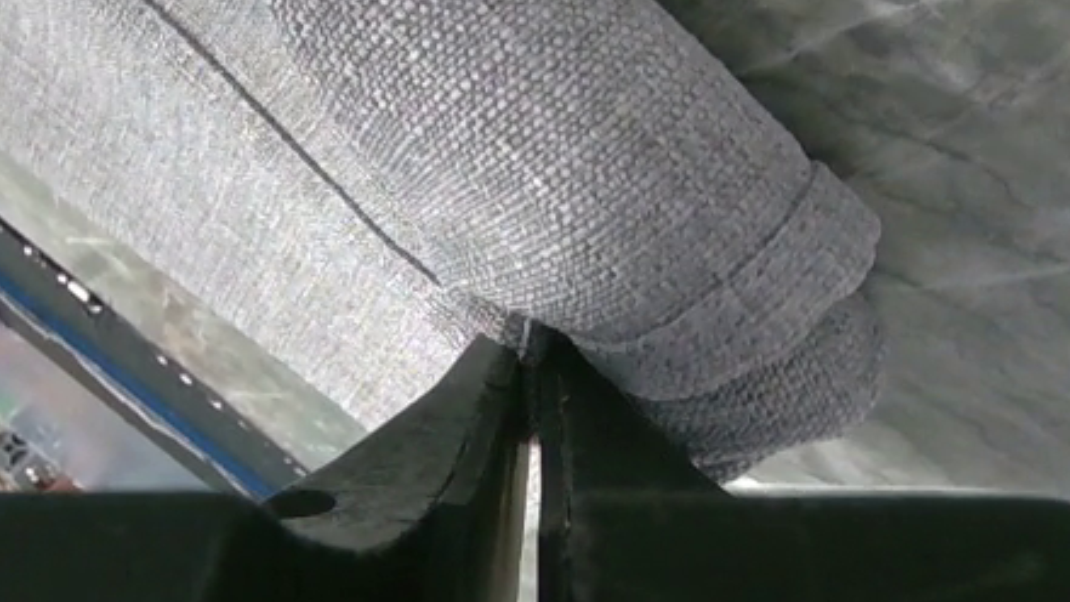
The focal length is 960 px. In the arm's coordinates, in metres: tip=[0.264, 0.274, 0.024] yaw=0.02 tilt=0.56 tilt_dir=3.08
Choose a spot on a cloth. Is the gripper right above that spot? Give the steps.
Cloth: at (454, 52)
Where the gripper would land: (572, 287)
Gap right in the image: about 0.002 m
Gap up in the image: about 0.065 m
Image right, in the arm's axes = (cos(yaw), sin(yaw)) = (cos(0.02), sin(0.02)) = (1.000, 0.020)
Image up, in the arm's axes = (-sin(yaw), cos(yaw)) = (-0.020, 1.000)
Move = gap right * image right + gap up * image up = 0.002 * (1.000, 0.020) + 0.065 * (-0.020, 1.000) = (0.001, 0.065) m
Target = tip + move = (0.264, 0.274) + (0.001, 0.065) = (0.265, 0.339) m
Distance to move = sqrt(0.001^2 + 0.065^2) = 0.065 m
Lined up (within 0.02 m)? 0.065 >= 0.02, so no
